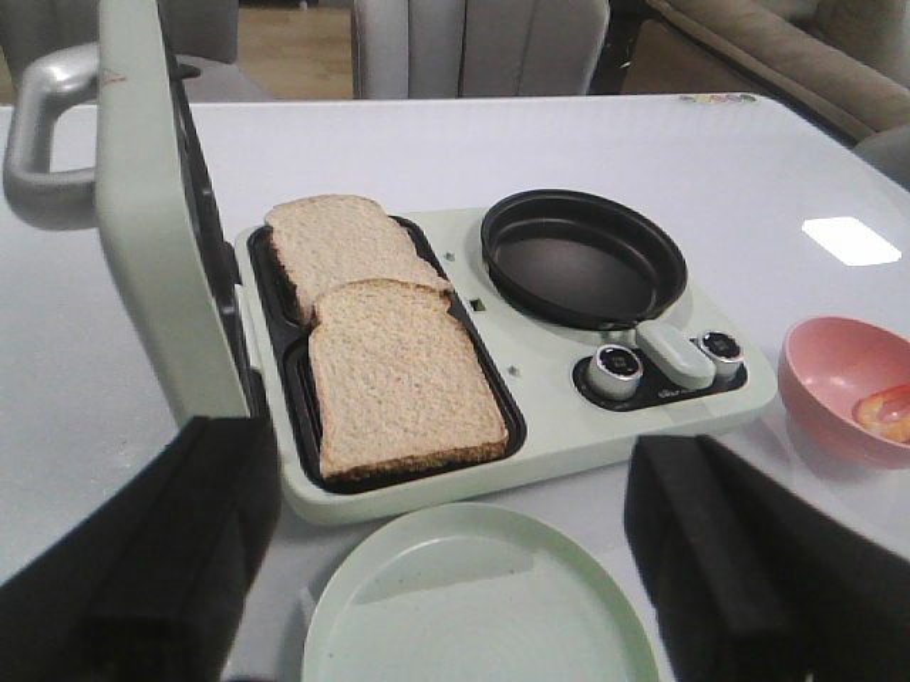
Query: From the viewpoint of someone looking back toward the camera, is the shrimp on their right or left? Return JSON.
Result: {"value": "left"}
Query: With x increasing rightward, is the step dx from the shrimp to the image centre positive? Return JSON.
Result: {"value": "no"}
